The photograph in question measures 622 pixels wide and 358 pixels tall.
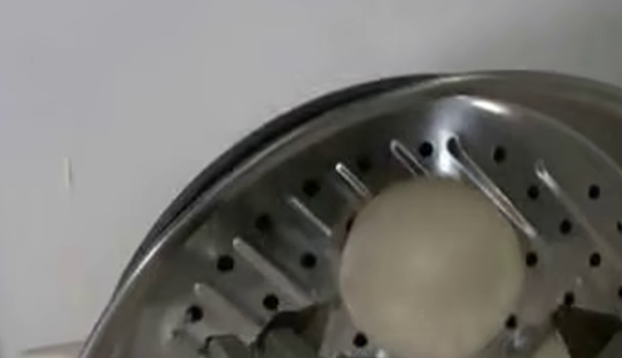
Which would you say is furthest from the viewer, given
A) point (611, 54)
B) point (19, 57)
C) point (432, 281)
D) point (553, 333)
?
point (611, 54)

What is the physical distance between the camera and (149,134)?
0.384 m

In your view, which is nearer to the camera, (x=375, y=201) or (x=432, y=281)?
(x=432, y=281)

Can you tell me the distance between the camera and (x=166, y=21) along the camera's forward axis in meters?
0.379

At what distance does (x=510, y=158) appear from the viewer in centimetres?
26.4

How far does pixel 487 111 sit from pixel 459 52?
0.161 metres

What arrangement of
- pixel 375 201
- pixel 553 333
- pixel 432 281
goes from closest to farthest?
pixel 432 281, pixel 375 201, pixel 553 333

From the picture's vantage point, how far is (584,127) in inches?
9.87

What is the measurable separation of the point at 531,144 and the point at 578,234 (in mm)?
53

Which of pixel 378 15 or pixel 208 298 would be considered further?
pixel 378 15

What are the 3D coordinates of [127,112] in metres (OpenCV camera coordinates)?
(-0.106, -0.039, 0.381)

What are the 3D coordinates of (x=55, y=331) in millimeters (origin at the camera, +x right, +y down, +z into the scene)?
(-149, 91, 390)

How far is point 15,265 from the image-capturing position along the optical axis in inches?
15.08

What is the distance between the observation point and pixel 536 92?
204mm

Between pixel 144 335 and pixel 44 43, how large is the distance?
0.676 feet

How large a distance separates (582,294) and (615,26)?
0.243 m

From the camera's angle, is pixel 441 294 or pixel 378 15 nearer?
pixel 441 294

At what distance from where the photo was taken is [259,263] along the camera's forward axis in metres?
0.253

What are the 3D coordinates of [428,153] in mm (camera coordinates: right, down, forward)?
(52, -11, 259)

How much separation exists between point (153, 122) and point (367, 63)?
0.138 meters

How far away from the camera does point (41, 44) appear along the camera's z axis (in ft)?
1.220

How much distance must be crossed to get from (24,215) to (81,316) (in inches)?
2.69

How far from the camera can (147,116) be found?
38.3 centimetres
